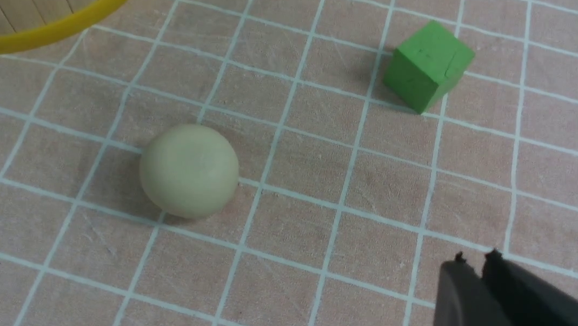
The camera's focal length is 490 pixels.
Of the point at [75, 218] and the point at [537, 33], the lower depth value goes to the point at [75, 218].
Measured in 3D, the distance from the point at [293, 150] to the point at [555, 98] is 7.0 inches.
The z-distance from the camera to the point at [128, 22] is 13.4 inches.
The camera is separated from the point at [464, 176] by 12.0 inches.
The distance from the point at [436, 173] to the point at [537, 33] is 5.5 inches.
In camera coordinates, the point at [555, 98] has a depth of 13.1 inches.
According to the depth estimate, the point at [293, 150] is 12.0 inches from the camera.
